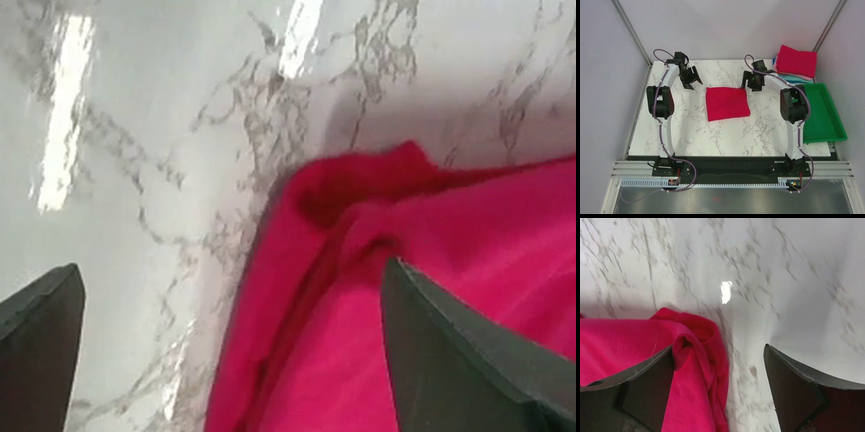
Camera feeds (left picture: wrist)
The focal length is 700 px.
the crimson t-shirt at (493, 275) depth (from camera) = 212 mm
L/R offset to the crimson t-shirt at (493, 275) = right 81 mm
